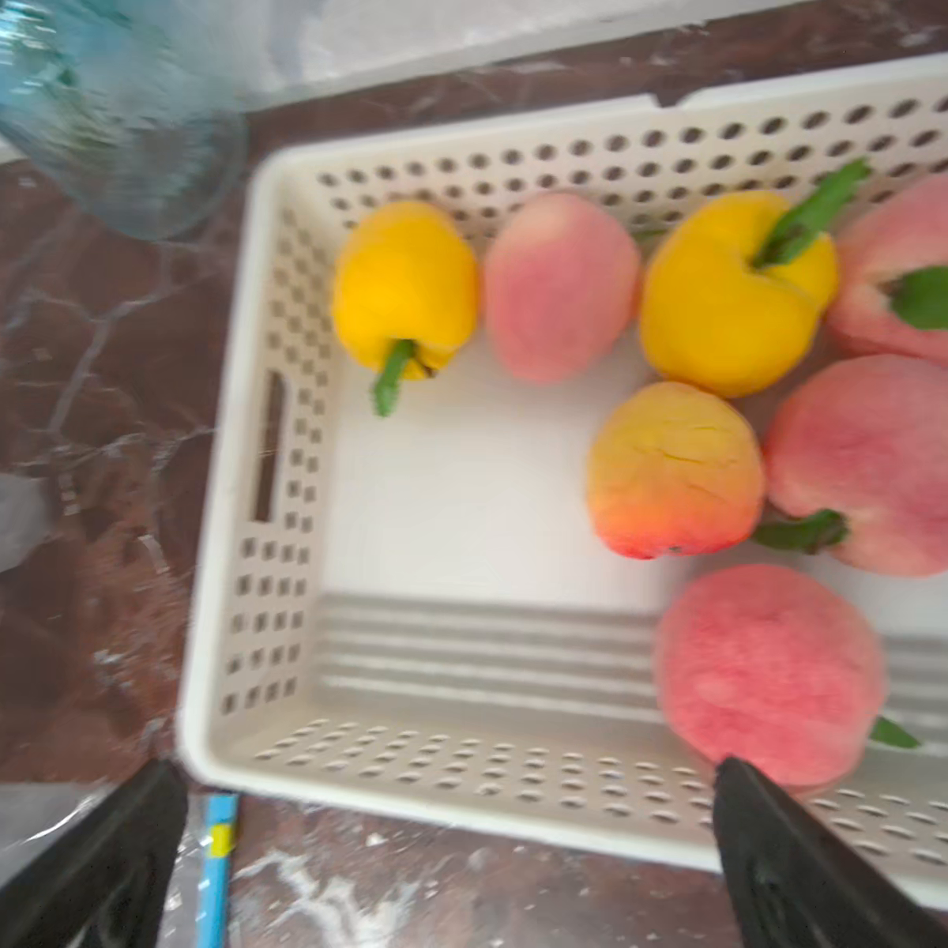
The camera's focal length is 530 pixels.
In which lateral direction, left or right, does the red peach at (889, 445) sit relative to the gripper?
That's right.
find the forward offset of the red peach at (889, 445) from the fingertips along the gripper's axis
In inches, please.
4.2 inches from the fingertips.
